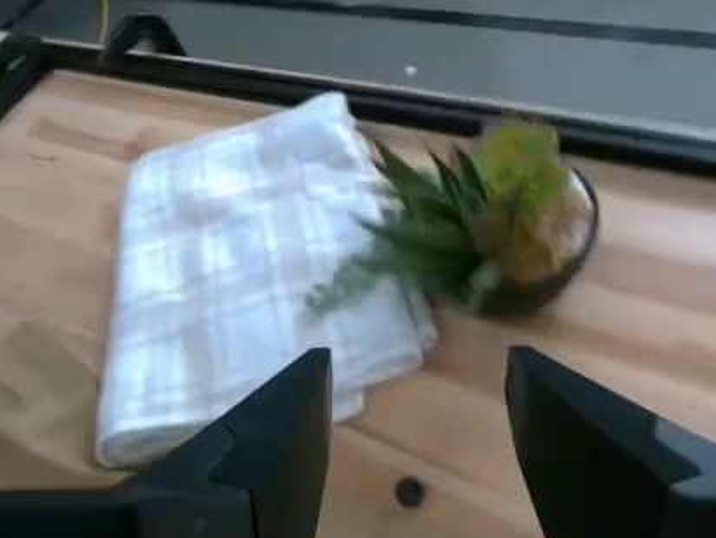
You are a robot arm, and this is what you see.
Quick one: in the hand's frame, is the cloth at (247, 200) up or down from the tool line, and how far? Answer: Down by 40 millimeters.
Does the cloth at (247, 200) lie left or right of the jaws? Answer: Left.
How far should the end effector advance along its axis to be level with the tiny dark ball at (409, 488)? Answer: 137 millimeters.
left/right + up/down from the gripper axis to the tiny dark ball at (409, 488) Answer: Right by 9 millimeters, down by 150 millimeters.
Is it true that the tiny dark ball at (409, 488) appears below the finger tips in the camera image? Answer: Yes.
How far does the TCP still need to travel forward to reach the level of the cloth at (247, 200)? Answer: 309 millimeters.
